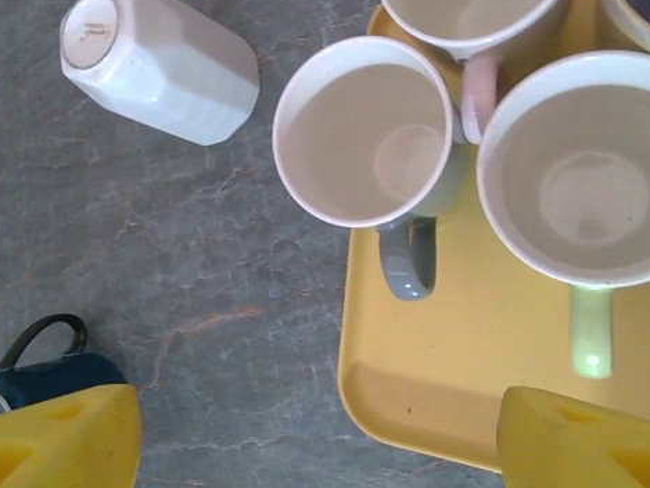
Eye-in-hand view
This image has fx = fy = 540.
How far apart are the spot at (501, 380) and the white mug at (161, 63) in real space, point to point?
Approximately 0.253 meters.
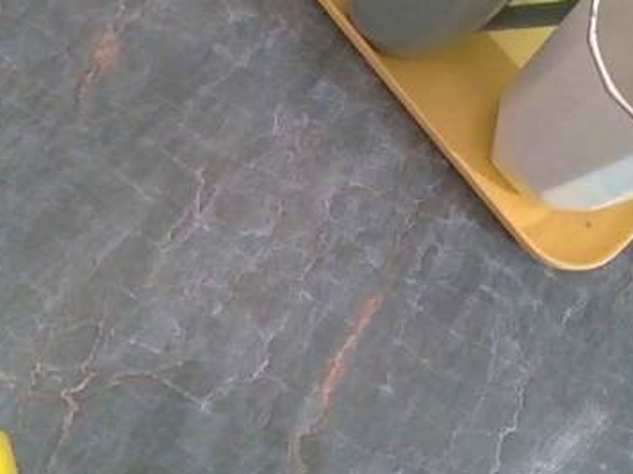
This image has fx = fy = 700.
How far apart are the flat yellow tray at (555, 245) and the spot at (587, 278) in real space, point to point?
Approximately 0.025 meters.
